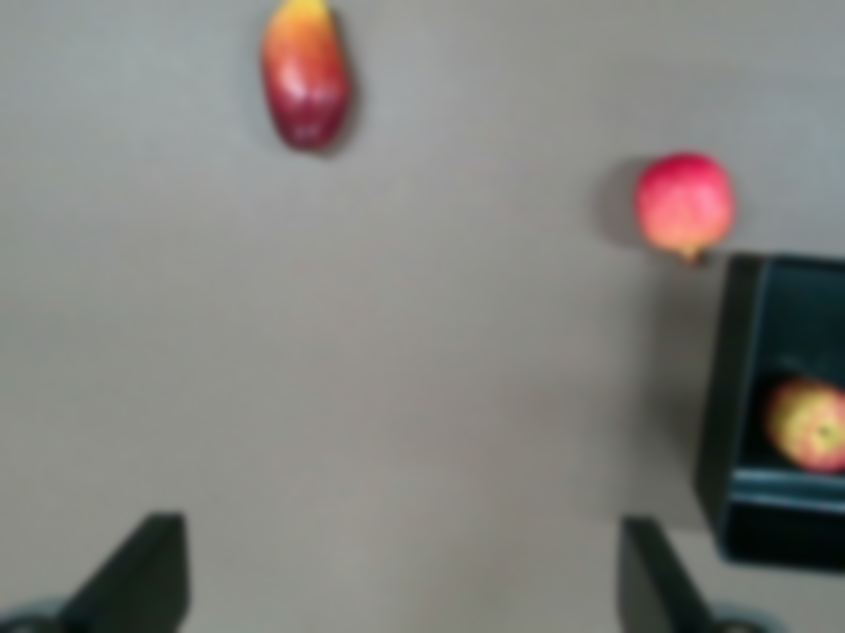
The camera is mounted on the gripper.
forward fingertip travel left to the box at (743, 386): 38 cm
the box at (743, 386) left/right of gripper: right
